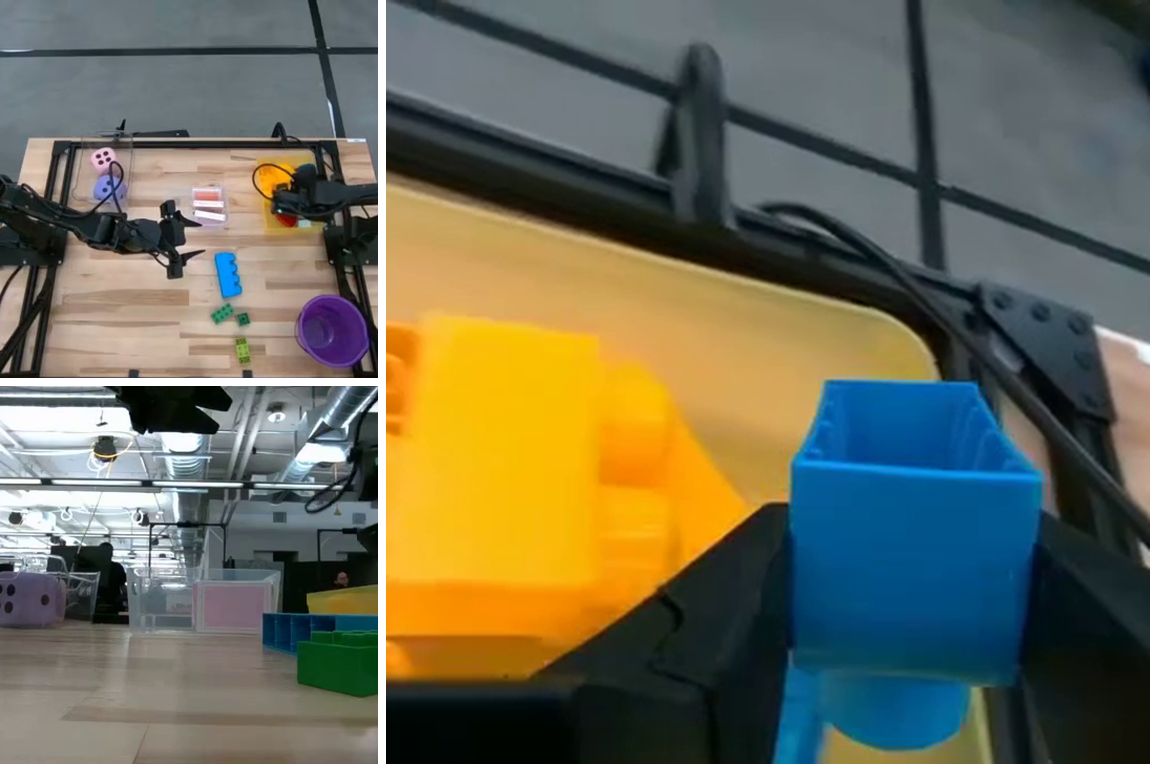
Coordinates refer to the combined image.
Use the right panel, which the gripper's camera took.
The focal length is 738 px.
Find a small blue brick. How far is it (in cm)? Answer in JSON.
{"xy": [913, 534], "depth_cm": 9.1}
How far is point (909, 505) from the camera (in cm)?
9.1
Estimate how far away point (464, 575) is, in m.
0.137
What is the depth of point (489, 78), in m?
1.563
